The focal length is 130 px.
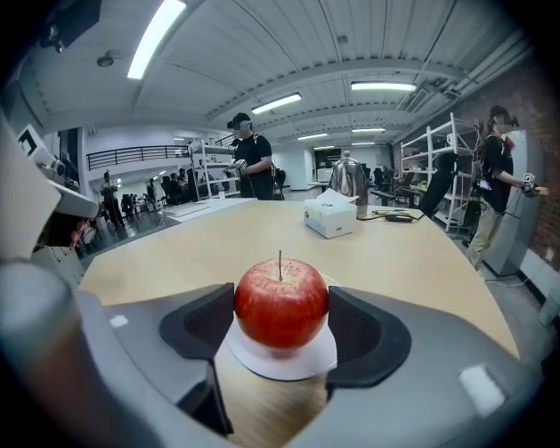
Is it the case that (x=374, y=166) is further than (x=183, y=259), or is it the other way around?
(x=374, y=166)

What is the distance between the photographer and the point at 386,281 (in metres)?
0.17

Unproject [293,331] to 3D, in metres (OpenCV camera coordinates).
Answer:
(0.008, 0.067, 0.071)

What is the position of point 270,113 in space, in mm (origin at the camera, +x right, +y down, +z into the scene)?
(-293, -3184, 3212)

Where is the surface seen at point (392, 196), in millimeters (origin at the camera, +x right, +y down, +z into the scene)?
(926, -224, 904)

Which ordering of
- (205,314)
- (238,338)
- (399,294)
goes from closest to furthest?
(205,314) → (238,338) → (399,294)

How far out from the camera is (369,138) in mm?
4021

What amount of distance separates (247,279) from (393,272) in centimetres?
23.2

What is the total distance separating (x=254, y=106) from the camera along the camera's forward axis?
2689mm

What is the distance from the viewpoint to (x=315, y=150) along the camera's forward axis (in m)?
4.76

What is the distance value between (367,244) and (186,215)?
91.2cm

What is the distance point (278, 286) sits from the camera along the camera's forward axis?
0.262ft

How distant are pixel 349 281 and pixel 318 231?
17.9cm

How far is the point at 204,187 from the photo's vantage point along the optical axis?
323.7 centimetres

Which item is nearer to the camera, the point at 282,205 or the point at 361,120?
the point at 282,205

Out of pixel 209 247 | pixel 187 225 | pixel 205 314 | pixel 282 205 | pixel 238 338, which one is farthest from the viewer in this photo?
pixel 282 205

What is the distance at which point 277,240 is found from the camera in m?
0.35

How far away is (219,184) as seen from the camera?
385.2 centimetres

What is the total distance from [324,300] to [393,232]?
349mm

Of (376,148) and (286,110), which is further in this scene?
(376,148)

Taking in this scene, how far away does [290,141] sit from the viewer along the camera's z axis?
4681mm

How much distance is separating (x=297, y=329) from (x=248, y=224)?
435 mm

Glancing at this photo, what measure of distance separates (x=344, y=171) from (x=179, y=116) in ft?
12.80
